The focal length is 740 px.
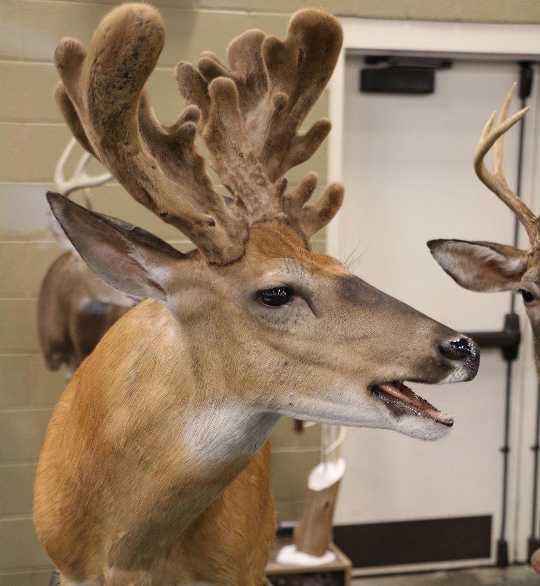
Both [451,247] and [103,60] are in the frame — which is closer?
[103,60]

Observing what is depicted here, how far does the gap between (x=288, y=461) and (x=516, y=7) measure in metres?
2.06

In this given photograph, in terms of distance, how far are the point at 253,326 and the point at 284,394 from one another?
0.36 feet

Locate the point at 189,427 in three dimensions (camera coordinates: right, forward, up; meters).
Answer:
(-0.12, 1.11, -0.20)

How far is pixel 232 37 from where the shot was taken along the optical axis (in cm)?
276

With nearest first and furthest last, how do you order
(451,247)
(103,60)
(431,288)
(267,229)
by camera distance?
(103,60), (267,229), (451,247), (431,288)

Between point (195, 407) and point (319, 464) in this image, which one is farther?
point (319, 464)

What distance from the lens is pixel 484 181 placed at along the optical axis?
1.98m

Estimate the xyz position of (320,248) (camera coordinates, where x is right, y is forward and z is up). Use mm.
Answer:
(198, 2875, 175)

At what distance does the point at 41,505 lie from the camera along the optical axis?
4.34 feet

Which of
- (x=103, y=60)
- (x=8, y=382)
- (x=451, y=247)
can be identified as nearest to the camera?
(x=103, y=60)

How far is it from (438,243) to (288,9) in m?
1.35

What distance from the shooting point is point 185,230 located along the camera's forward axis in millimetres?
1107

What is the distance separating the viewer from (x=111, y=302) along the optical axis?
7.85ft

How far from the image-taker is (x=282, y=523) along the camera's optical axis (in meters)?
2.95

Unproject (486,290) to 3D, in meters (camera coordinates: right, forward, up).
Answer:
(0.59, 2.01, 0.01)

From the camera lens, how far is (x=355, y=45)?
289cm

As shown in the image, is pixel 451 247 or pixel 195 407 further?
pixel 451 247

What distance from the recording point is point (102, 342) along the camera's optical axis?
4.28ft

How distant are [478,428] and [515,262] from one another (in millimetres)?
1663

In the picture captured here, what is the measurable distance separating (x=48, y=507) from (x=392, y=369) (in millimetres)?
678

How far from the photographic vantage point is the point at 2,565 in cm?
284

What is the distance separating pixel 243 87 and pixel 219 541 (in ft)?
2.78
